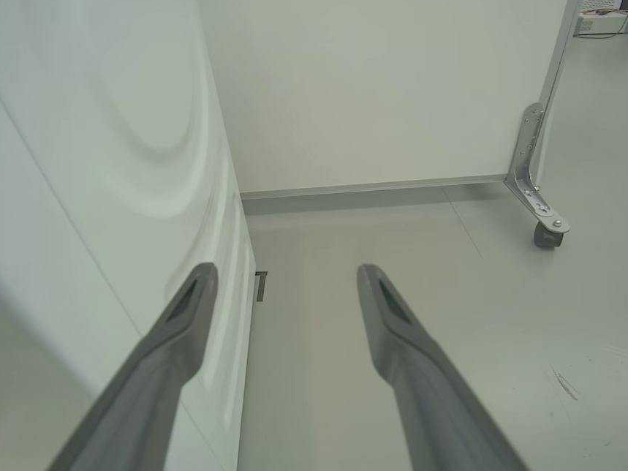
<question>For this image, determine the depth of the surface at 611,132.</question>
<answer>The depth of the surface at 611,132 is 120.0 centimetres.</answer>
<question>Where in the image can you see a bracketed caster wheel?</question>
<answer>545,235</answer>
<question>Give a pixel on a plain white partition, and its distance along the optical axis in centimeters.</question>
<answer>375,80, 72.2 centimetres</answer>
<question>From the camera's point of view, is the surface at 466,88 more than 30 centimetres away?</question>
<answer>yes</answer>
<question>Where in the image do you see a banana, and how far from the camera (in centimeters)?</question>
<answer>I can't see the banana here.</answer>
